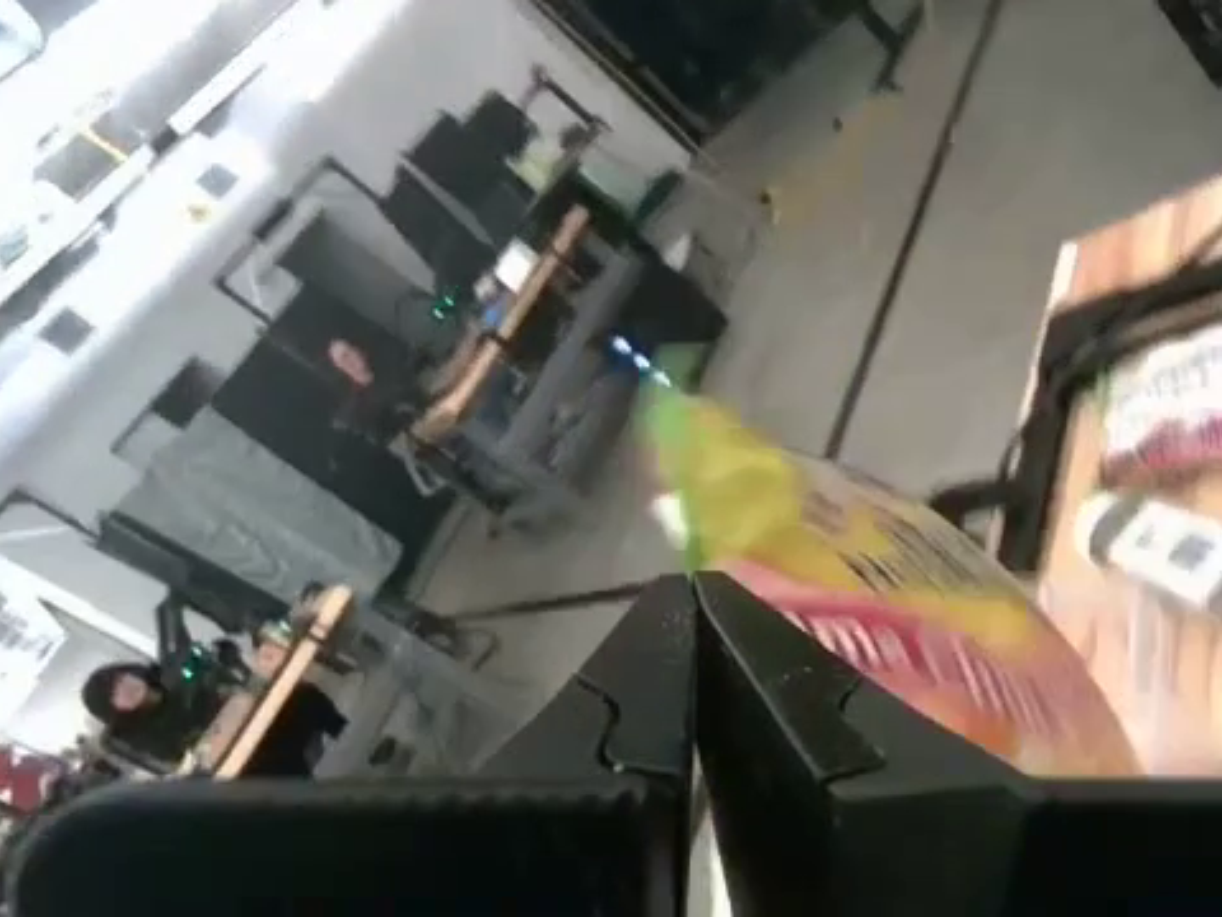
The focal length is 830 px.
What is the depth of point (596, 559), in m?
3.135
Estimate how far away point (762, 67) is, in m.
5.050
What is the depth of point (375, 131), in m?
4.126
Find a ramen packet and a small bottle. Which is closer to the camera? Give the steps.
Ramen packet: pixel (1220, 398), depth: about 48.0 cm
Small bottle: pixel (1220, 574), depth: about 40.9 cm
Compare the depths: 40.9 < 48.0
Closer: small bottle
